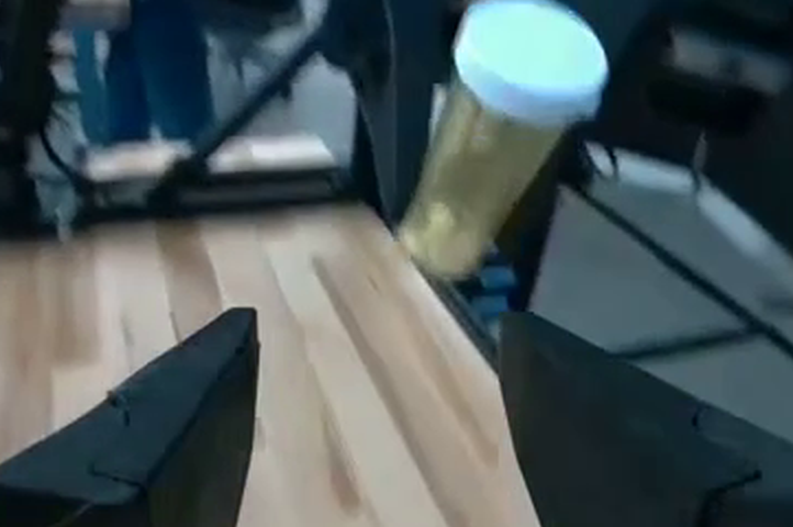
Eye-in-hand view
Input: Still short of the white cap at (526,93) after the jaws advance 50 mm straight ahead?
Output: no
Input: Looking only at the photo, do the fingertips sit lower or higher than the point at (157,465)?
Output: In the photo, the fingertips appear higher than the point at (157,465).
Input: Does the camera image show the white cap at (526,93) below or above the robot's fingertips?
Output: In the camera image, the white cap at (526,93) is above the robot's fingertips.
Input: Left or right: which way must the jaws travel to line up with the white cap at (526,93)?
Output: The white cap at (526,93)? right.
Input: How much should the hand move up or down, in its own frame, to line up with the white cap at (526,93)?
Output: It's 34 mm up.
